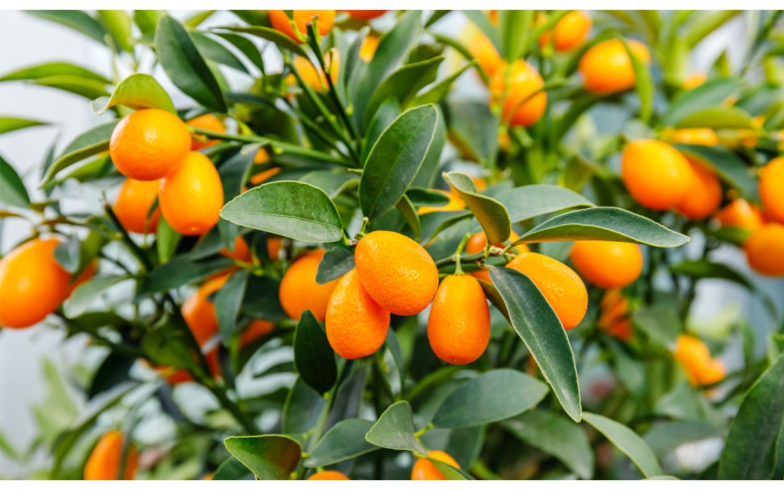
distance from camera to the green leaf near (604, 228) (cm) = 30.0
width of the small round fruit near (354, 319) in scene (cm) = 2.7
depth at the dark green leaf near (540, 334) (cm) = 31.2
